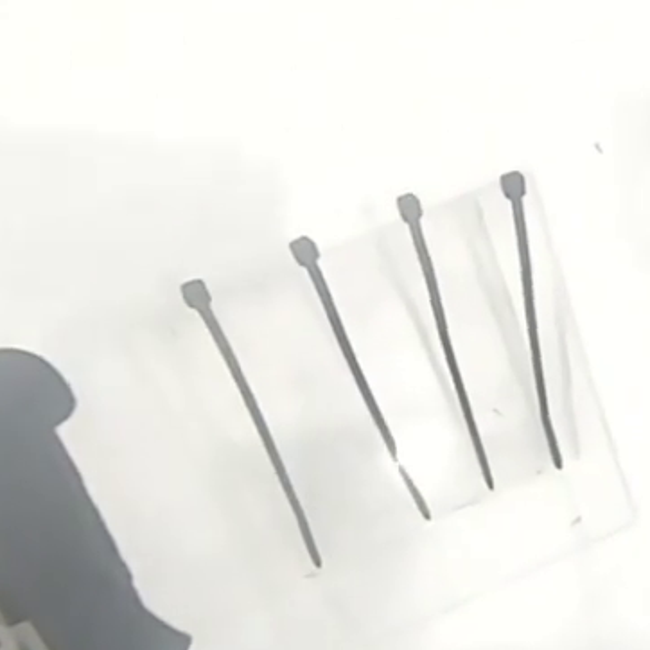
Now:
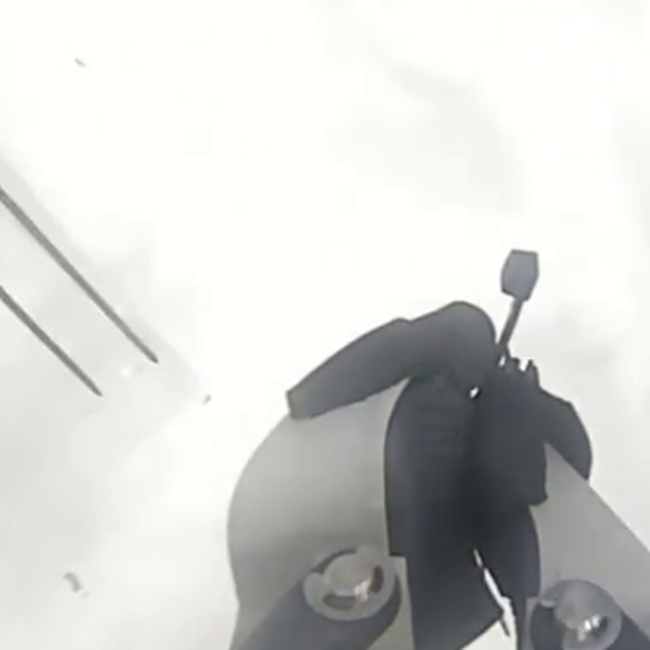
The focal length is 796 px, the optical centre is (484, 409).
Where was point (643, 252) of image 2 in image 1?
out of view
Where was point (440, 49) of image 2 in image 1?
out of view
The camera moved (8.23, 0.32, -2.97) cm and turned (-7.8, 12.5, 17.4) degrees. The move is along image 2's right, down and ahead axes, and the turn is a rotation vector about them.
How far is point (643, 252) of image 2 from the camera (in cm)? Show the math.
Same point in image 1: out of view, so can't triangulate
Depth: about 38.2 cm
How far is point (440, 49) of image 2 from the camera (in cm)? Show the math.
Same point in image 1: out of view, so can't triangulate
Depth: about 30.0 cm
